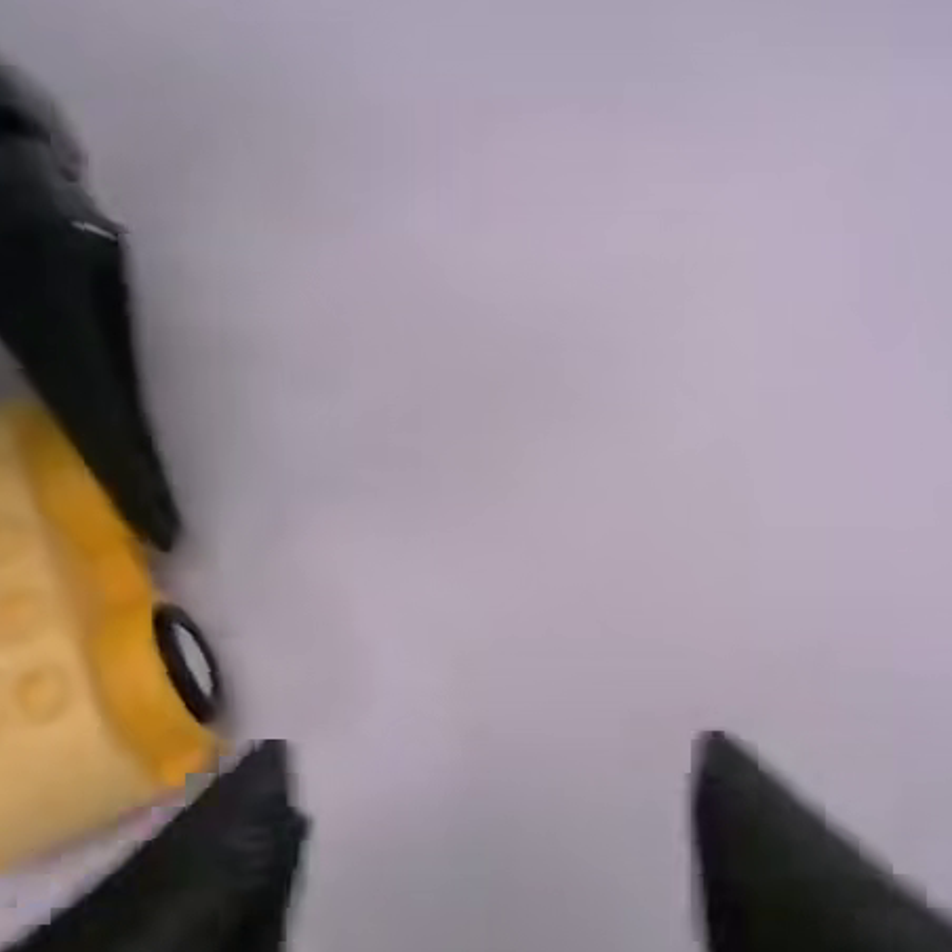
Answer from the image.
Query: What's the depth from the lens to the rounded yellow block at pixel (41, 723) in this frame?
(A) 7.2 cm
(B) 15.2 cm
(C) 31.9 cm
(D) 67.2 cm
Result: (B)
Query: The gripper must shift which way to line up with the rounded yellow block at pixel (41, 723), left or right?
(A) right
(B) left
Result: (B)
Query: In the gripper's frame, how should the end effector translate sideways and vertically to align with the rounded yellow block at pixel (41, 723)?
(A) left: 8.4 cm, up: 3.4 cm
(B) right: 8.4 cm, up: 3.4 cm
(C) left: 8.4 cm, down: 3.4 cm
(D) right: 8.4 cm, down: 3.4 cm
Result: (C)
